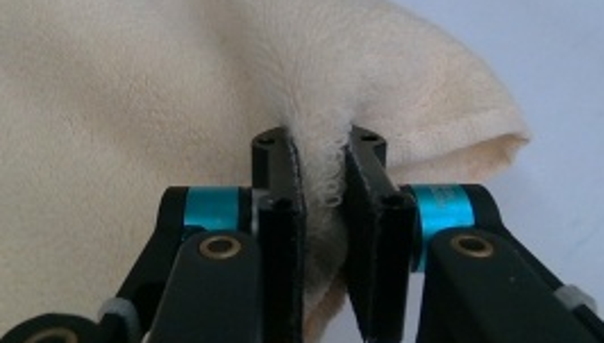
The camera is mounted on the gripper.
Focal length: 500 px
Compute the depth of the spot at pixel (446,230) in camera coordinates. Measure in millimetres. Approx. 74 millimetres.
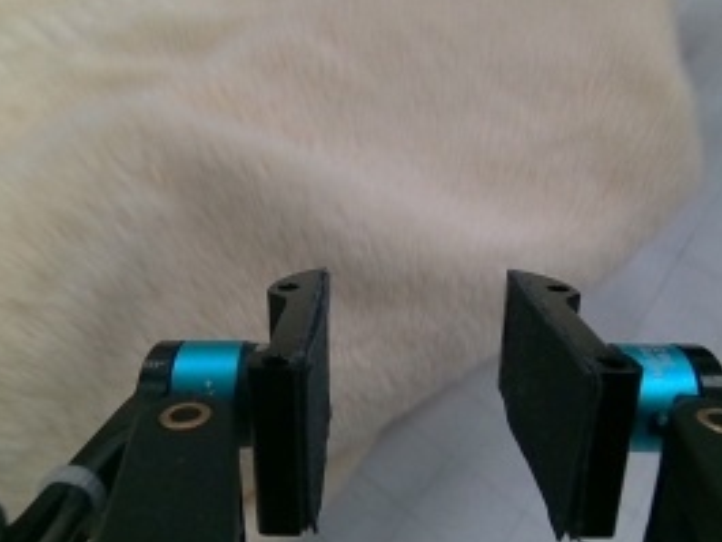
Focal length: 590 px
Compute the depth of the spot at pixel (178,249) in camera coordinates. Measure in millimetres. Approx. 178 millimetres.
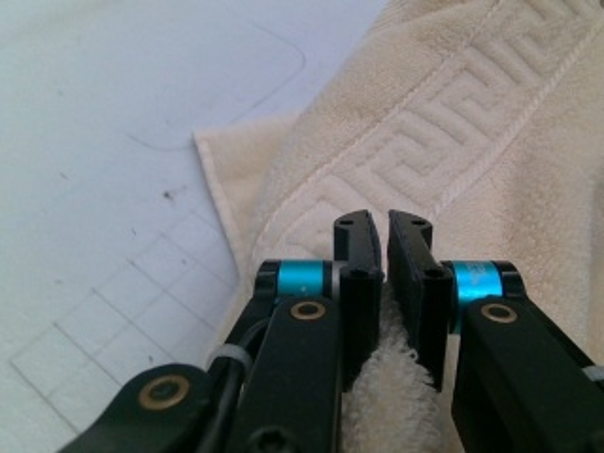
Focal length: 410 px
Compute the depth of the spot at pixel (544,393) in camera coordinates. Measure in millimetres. Approx. 51 millimetres.
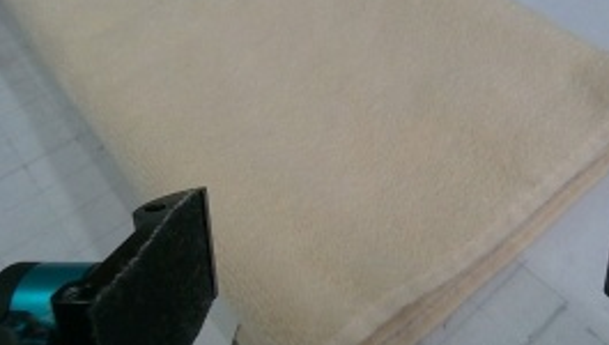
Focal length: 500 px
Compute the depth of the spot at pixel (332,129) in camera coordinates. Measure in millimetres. Approx. 184 millimetres.
